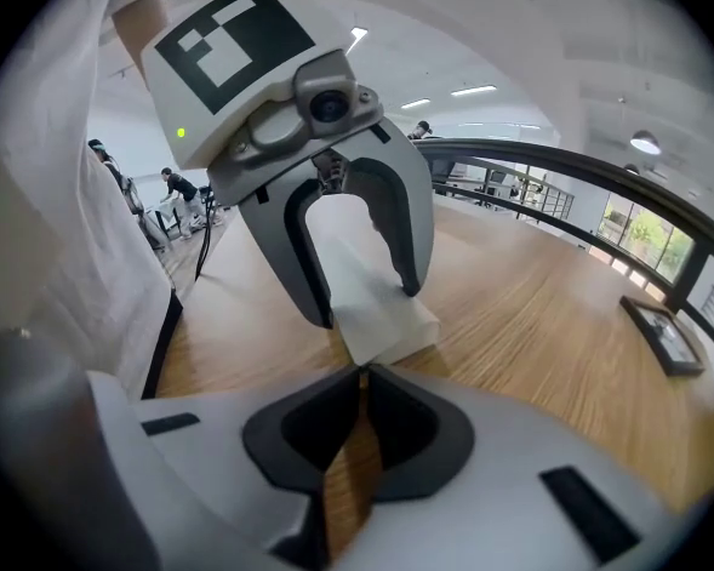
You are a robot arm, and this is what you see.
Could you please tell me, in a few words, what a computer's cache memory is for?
Quick access to frequently used data
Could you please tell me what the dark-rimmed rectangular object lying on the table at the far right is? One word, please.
Frame
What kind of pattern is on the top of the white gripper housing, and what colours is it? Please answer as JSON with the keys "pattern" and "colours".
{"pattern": "square blocky marker", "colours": ["black", "white"]}
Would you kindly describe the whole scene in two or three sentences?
Two grey gripper claws with black inner pads meet over a wood-grain table, with a white item held between the fingers of the farther one. A pale fabric hangs on the left, and a dark-framed object rests on the table to the right. Behind them is a bright indoor space with people, ceiling lights, dark railings and a window showing greenery.
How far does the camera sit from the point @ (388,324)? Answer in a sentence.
The point @ (388,324) sits about 4.7 in away.
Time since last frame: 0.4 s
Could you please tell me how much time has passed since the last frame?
It has been 0.4 s since the last frame.
